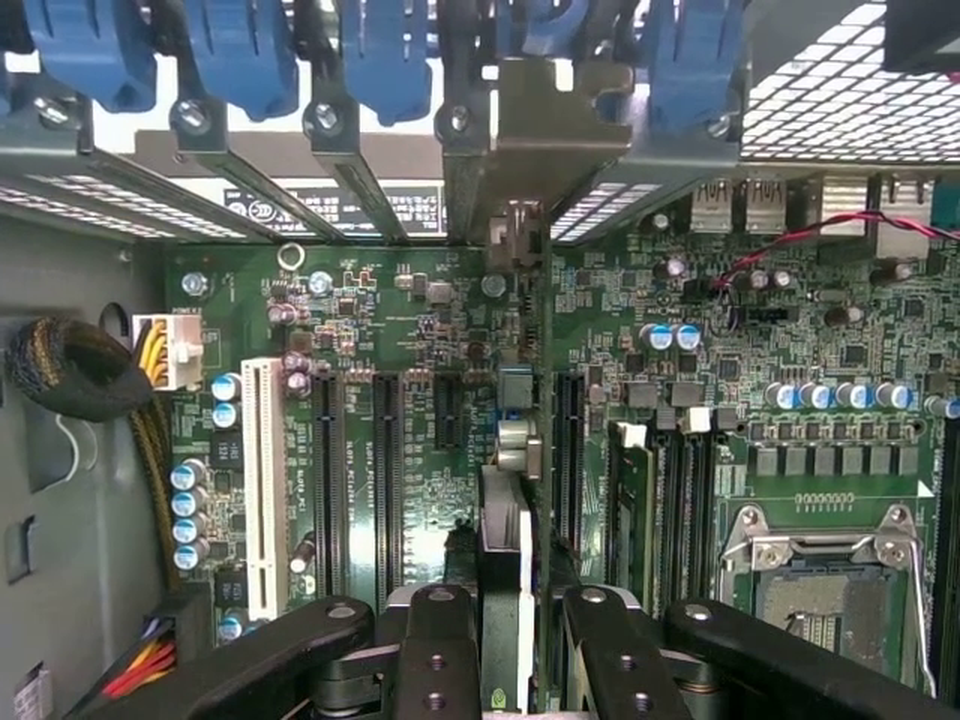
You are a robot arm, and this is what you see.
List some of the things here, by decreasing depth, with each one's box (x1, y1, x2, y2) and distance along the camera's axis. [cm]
green motherboard: [168, 231, 960, 687]; 20.7 cm
blue silver capacitor: [764, 382, 800, 411]; 20.5 cm
black expansion slot: [684, 434, 717, 597]; 20.5 cm
black expansion slot: [554, 372, 586, 550]; 20.2 cm
black expansion slot: [374, 372, 404, 610]; 20.0 cm
black expansion slot: [434, 372, 465, 450]; 20.0 cm
black expansion slot: [312, 374, 348, 597]; 19.9 cm
blue silver capacitor: [674, 324, 702, 352]; 19.8 cm
blue silver capacitor: [640, 324, 674, 351]; 19.8 cm
blue silver capacitor: [172, 513, 208, 544]; 19.6 cm
blue silver capacitor: [170, 459, 207, 490]; 19.5 cm
blue silver capacitor: [171, 486, 208, 518]; 19.5 cm
blue silver capacitor: [212, 402, 238, 429]; 19.4 cm
white PCI slot: [242, 358, 288, 621]; 18.8 cm
blue plastic clip: [522, 0, 590, 57]; 8.2 cm
blue plastic clip: [644, 0, 742, 134]; 7.8 cm
blue plastic clip: [340, 0, 432, 126]; 7.8 cm
blue plastic clip: [24, 0, 156, 112]; 7.6 cm
blue plastic clip: [184, 0, 298, 122]; 7.5 cm

